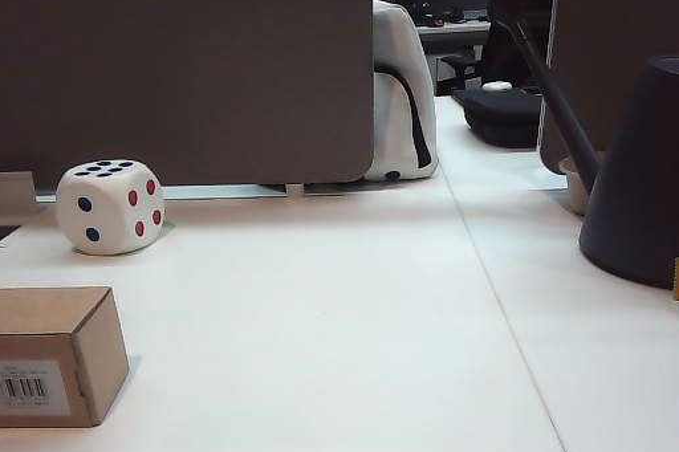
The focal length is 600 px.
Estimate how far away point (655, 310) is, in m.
0.474
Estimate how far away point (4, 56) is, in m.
0.703
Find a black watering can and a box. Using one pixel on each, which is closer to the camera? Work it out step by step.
Black watering can: pixel (674, 169), depth: about 47.5 cm
Box: pixel (5, 354), depth: about 35.5 cm
Depths: 35.5 < 47.5
Closer to the camera: box
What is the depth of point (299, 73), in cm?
69.7
